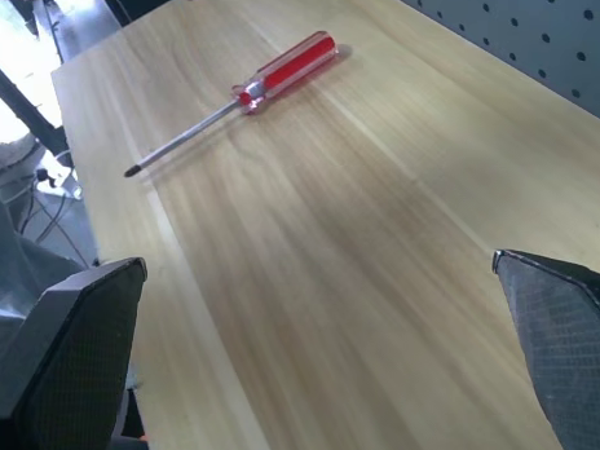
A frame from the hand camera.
Q: Where along the depth axis is the surface at (x=229, y=402), counting from the camera?
A: It's 0.25 metres away.
Q: Judging by depth only, is the surface at (x=596, y=180) nearer to the viewer than the surface at (x=211, y=117)?
A: yes
Q: Of the slim red screwdriver @ (x=235, y=95) and the surface at (x=170, y=250), which is a longer way from the camera?
A: The slim red screwdriver @ (x=235, y=95) sits farther back.
Q: The slim red screwdriver @ (x=235, y=95) and the surface at (x=273, y=131): distance?
A: That's roughly 0.04 metres.
